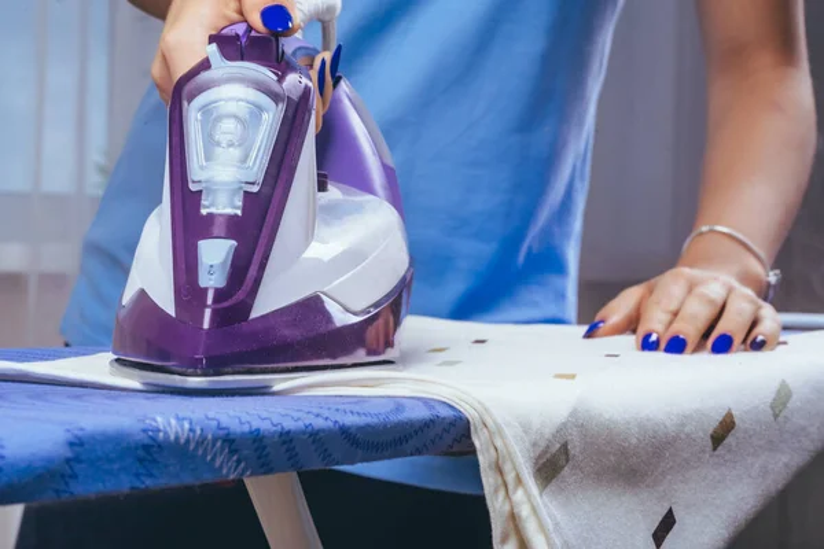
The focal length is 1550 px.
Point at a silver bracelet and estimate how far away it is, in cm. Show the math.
Location: (751, 247)
Edges: (699, 227), (780, 280)
Size in pixels = √((780 - 699)² + (280 - 227)²) = 97 px
True size ≈ 5.8 cm
Depth = focal length × true size / size in pixels = 1550 × 5.8 / 97 = 92.7 cm
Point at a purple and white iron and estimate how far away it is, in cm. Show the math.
Location: (265, 229)
Edges: (241, 386), (293, 40)
Size in pixels = √((293 - 241)² + (386 - 40)²) = 350 px
True size ≈ 14.9 cm
Depth = focal length × true size / size in pixels = 1550 × 14.9 / 350 = 66.0 cm
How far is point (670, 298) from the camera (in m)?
0.810
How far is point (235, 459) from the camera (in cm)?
53.7
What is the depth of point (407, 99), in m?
0.977
